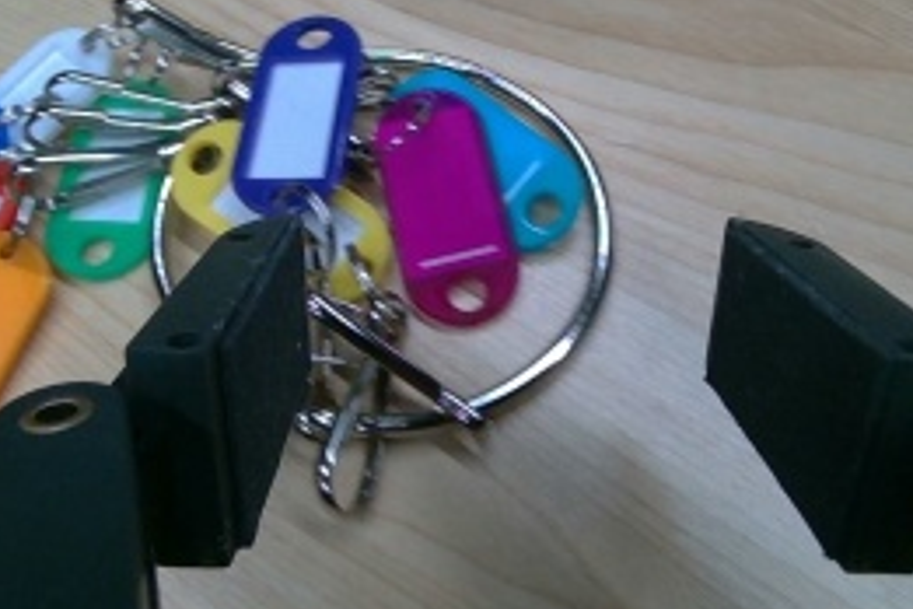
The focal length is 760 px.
[request] Could you tell me the width of the magenta tag? No need to be exact. Reply in plain English.
[reply] The magenta tag: about 20 millimetres.
[request] What's the physical length of the magenta tag? No need to be exact. Reply in plain English.
[reply] close to 46 millimetres
